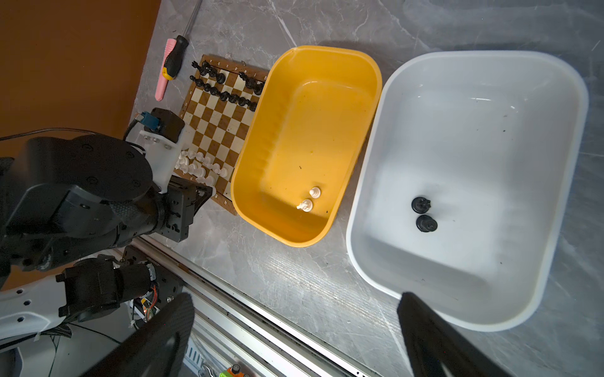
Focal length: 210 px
Question: On which side, left or right, of the fingers is the white tub at (489, 58)? Use a full sentence.
Answer: With respect to the fingers, the white tub at (489, 58) is located on the right.

Question: Does the hand have to go higher or lower in its camera image to point at the white tub at (489, 58)? Use a full sentence.
Answer: To face the white tub at (489, 58) head-on, the arm should shift in its camera frame up.

Question: gripper pushed 30 cm where it points... still short of the white tub at (489, 58)? Answer yes or no.
Answer: No.

